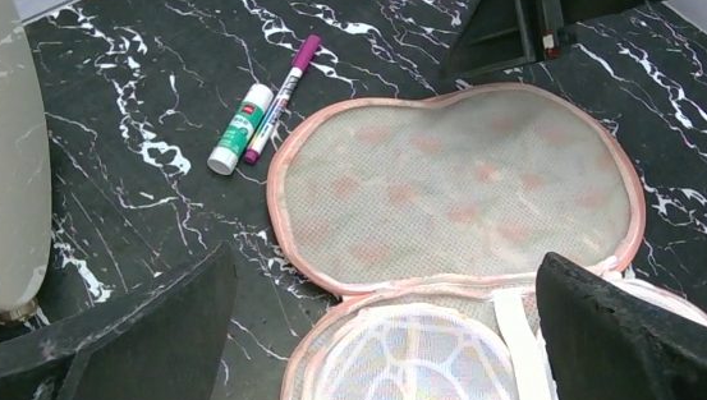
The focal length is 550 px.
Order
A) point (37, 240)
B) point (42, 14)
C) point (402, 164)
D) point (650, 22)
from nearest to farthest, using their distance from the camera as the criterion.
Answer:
point (37, 240) → point (402, 164) → point (42, 14) → point (650, 22)

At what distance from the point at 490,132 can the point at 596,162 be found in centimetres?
10.0

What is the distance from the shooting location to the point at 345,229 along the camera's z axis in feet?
1.361

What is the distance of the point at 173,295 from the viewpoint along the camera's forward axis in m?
0.111

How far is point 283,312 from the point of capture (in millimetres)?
384

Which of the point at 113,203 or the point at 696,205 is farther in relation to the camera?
the point at 696,205

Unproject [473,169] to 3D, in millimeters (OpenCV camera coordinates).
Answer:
(102, -26, 460)

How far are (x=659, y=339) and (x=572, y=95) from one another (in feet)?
1.576

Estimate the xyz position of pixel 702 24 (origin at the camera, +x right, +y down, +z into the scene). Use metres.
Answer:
(0.400, -0.201, 0.601)

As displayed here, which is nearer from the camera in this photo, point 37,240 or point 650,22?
point 37,240

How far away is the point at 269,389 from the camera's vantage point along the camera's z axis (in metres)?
0.359

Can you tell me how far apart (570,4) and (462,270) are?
207 mm

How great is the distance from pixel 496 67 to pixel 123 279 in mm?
301

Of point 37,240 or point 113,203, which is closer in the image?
point 37,240

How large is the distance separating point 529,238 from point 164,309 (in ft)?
1.223

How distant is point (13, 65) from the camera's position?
0.348 meters

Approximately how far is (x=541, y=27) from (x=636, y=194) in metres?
0.177

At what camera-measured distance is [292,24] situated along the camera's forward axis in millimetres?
515

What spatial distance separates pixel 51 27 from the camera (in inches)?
18.86

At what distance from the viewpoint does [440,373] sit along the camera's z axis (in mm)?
368

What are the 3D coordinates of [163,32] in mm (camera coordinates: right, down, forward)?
(-165, -146, 491)

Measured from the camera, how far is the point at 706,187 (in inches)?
19.05

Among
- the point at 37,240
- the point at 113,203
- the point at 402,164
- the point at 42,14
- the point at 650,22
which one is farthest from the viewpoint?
the point at 650,22
